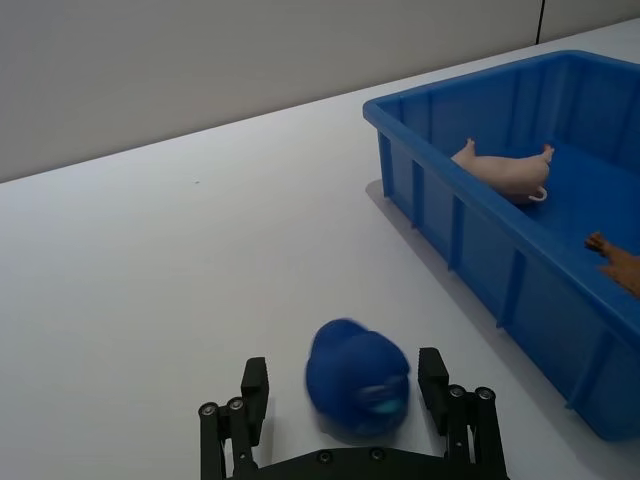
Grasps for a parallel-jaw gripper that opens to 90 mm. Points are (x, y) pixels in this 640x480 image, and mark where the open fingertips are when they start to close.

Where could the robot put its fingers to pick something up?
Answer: [[297, 431], [399, 344]]

